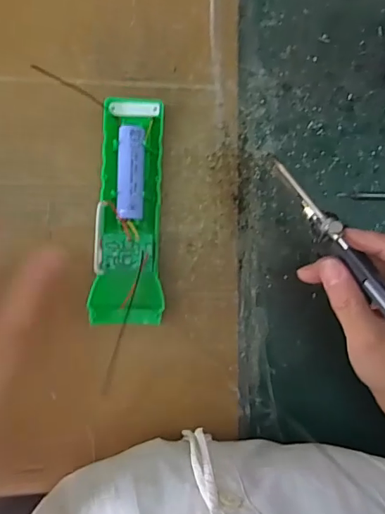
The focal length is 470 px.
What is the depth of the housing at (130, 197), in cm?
33.3
